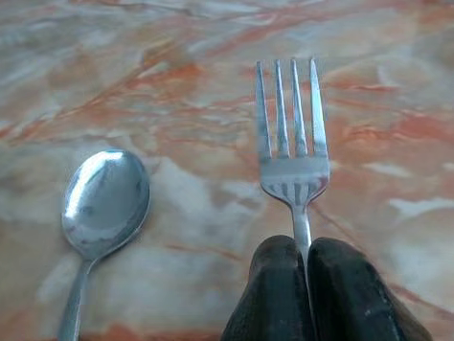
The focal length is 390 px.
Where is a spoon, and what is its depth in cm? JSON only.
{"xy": [107, 192], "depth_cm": 18.3}
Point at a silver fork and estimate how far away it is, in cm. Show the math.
Location: (295, 179)
Endpoints: (260, 167), (327, 160)
Size in pixels = √((327 − 260)² + (167 − 160)²) = 67 px
Real size ≈ 2.3 cm
Depth = focal length × real size / size in pixels = 390 × 2.3 / 67 = 13.4 cm
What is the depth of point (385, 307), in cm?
6.5
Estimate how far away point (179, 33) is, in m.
0.357
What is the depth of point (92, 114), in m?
0.264
